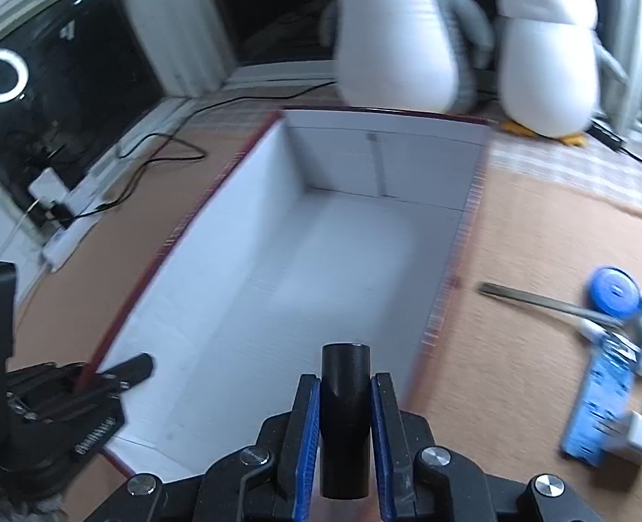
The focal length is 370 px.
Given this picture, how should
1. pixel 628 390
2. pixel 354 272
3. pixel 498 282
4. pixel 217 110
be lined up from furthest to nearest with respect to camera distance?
pixel 217 110 → pixel 354 272 → pixel 498 282 → pixel 628 390

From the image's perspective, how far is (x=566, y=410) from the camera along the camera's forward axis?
0.20m

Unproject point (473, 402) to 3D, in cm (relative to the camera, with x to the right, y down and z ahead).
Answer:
(10.4, 9.5, 22.4)

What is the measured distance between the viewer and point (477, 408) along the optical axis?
0.723ft

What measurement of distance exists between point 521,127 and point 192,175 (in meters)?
0.43

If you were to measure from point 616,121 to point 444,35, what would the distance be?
25.6 cm

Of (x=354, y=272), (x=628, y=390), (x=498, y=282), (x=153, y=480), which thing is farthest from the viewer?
(x=354, y=272)

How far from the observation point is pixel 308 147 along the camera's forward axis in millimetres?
344

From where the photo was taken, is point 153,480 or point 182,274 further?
point 182,274

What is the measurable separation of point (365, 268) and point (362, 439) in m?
0.21

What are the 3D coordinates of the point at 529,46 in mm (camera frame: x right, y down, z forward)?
(212, -232, 296)

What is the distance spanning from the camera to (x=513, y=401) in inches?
8.48

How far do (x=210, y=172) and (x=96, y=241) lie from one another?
19.1 centimetres

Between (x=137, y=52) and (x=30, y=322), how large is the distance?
19.96 inches

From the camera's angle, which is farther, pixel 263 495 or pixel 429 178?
pixel 429 178

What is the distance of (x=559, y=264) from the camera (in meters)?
0.27

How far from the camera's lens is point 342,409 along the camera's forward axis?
106 millimetres

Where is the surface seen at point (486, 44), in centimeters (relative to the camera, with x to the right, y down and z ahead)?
(17.8, -24.6, 33.3)

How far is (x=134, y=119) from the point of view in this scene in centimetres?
61.1

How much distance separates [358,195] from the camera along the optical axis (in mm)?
368

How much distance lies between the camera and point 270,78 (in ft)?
2.02

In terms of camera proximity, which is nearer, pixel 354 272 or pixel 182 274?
pixel 182 274

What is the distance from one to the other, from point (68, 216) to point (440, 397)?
53.2 cm
